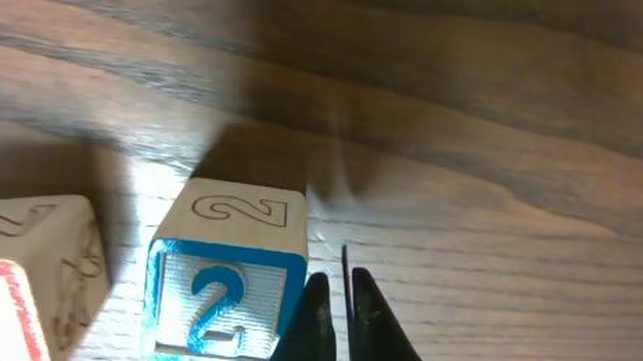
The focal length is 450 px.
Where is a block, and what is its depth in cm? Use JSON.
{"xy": [227, 248], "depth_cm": 8.6}
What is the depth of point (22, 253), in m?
0.082
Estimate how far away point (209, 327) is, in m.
0.088
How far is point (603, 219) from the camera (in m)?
0.122
